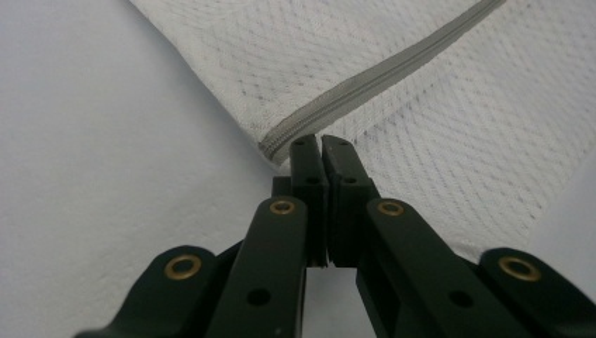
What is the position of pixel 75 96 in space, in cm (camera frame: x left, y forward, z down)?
(10.1, 13.7, -3.3)

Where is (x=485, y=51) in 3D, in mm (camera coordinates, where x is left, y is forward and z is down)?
(-103, 166, -64)

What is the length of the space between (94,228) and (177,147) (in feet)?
0.146

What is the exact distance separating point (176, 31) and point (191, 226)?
0.094 m

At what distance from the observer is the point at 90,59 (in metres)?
0.145

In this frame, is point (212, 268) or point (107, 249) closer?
point (212, 268)

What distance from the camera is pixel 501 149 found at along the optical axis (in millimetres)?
138

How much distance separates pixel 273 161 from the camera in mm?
116

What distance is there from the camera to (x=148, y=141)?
0.433 ft

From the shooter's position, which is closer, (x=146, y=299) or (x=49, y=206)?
(x=146, y=299)

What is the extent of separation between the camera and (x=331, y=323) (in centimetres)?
11.3

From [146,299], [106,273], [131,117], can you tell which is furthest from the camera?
[131,117]

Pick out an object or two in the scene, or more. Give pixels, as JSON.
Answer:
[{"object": "mesh", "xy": [450, 133]}]

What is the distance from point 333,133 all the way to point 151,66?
95 mm

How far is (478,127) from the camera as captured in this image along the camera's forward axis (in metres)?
0.143

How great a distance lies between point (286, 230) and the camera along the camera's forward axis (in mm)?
67

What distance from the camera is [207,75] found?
13.8 cm

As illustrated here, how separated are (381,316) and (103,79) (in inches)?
5.96
